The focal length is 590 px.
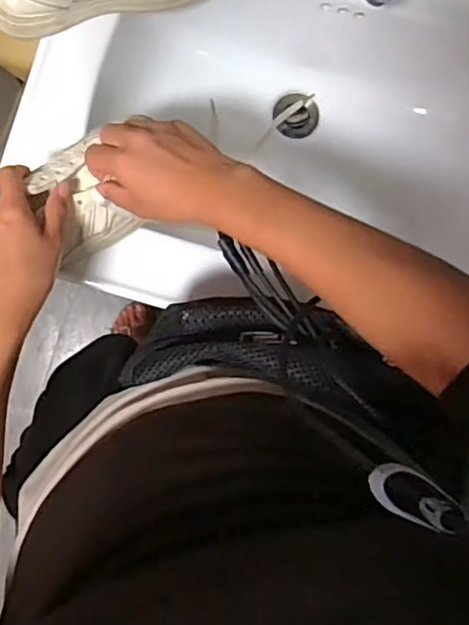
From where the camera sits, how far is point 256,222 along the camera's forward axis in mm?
411

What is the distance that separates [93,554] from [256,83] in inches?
22.70

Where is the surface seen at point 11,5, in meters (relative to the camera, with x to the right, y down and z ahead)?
(-0.202, -0.279, 0.479)

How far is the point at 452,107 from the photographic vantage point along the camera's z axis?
0.662 meters

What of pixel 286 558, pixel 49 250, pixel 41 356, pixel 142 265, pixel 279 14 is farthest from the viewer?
pixel 41 356

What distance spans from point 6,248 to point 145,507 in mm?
211

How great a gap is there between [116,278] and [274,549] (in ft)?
1.104

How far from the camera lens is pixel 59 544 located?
0.351 m

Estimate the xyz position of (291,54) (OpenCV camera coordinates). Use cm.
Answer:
(7.1, -32.1, 70.7)

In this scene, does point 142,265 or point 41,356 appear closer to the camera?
point 142,265

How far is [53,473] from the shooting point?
409 millimetres

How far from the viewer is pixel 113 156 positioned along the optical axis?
0.444 meters

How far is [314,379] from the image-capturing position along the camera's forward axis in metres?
0.423

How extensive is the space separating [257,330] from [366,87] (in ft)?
1.297

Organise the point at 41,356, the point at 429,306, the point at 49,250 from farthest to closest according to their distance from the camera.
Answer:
the point at 41,356
the point at 49,250
the point at 429,306

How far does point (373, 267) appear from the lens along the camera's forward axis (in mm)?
385

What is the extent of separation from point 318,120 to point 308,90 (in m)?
0.039

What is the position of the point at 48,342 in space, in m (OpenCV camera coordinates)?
(-0.403, 0.061, 1.256)

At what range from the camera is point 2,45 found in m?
0.947

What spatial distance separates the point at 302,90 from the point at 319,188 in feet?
0.414

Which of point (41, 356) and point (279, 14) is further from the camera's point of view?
point (41, 356)

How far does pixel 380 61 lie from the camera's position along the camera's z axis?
677mm

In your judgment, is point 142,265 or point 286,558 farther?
point 142,265
